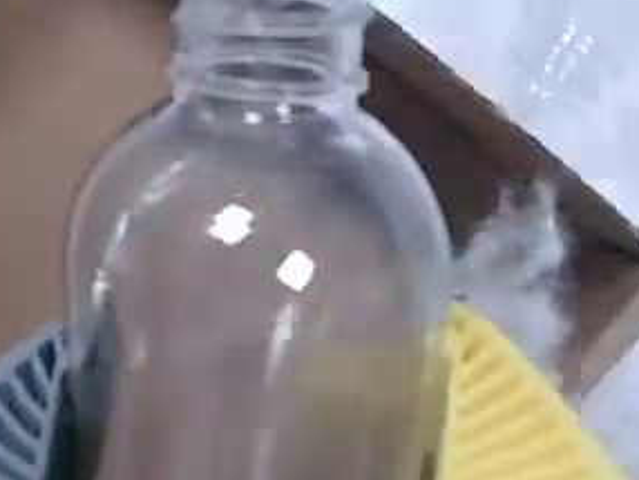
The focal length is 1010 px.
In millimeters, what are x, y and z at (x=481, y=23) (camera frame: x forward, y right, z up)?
(219, 35, 47)

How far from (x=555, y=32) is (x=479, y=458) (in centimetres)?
13.3

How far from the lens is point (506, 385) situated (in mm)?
117

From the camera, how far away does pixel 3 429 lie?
0.10 m

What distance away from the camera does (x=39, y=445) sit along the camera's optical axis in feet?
0.33

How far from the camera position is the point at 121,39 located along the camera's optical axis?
9.09 inches

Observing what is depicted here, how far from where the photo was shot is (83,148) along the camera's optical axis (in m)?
0.23

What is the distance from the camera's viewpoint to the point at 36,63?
9.21 inches

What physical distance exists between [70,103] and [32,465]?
14.8cm

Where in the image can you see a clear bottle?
[258,271]

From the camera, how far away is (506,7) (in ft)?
0.71

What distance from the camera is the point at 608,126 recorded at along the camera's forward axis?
8.53 inches

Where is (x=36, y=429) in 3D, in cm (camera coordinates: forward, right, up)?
(10.4, -2.9, -2.0)
